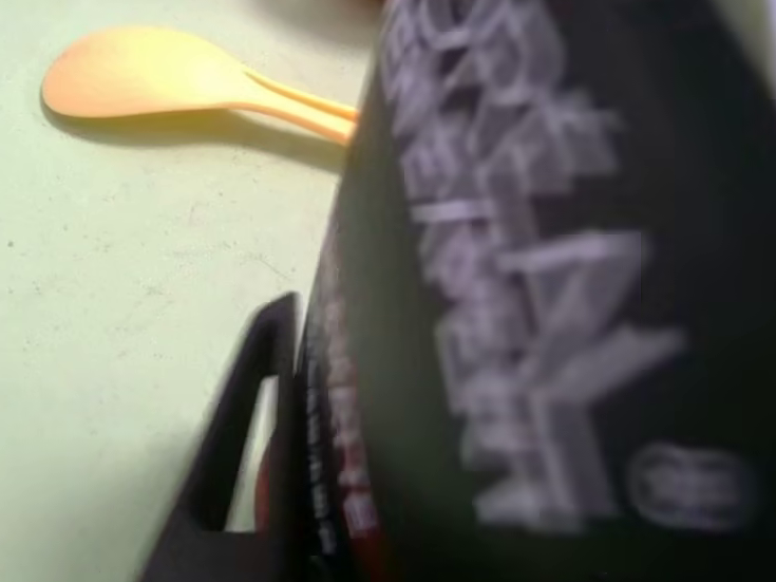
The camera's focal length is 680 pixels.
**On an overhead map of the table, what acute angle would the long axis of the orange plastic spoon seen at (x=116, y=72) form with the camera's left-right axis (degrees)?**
3 deg

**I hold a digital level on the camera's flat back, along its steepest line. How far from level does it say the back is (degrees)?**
36 deg

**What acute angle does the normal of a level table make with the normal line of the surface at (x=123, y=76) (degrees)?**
12 deg

